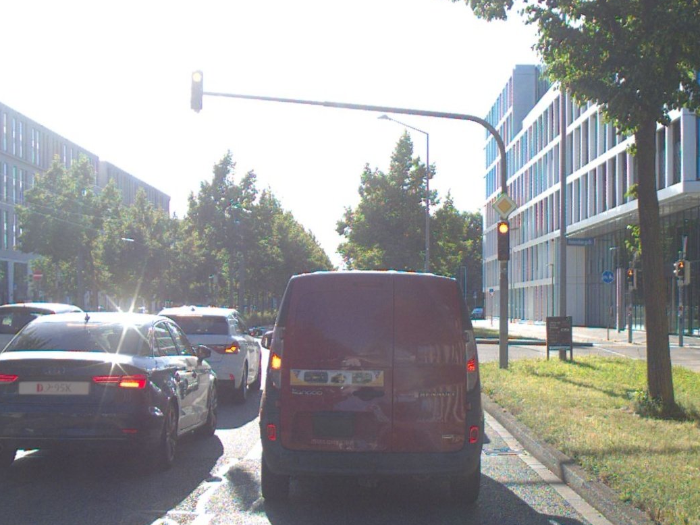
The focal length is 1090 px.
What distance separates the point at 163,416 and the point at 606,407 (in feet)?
25.4

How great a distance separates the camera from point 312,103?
24462mm

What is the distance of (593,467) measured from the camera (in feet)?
31.5

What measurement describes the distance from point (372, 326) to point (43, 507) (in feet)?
9.17

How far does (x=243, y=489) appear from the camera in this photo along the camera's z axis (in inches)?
358

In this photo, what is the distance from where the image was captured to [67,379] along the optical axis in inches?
373

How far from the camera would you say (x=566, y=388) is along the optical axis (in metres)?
18.2

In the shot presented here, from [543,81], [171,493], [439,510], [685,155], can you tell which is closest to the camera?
[439,510]

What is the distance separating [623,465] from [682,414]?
4832mm

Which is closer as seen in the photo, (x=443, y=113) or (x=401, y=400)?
(x=401, y=400)

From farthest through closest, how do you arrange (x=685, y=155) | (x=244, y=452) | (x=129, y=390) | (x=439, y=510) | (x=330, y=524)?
1. (x=685, y=155)
2. (x=244, y=452)
3. (x=129, y=390)
4. (x=439, y=510)
5. (x=330, y=524)

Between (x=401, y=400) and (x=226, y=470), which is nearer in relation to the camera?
(x=401, y=400)

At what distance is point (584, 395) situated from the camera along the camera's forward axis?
16839mm

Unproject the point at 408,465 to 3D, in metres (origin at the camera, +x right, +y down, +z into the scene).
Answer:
(0.44, 1.45, 8.09)

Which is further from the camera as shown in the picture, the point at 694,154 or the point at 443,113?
the point at 694,154

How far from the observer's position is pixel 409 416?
8146 mm

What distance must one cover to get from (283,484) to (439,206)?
5883 centimetres

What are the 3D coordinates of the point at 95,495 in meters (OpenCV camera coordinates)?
(-2.07, 1.81, 8.90)

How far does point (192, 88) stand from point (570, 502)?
1723cm

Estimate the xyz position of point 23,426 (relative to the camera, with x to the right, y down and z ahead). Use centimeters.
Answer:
(-279, 133, 939)

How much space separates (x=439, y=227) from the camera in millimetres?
67337

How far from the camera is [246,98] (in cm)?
2444

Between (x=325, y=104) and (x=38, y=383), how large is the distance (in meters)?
15.6
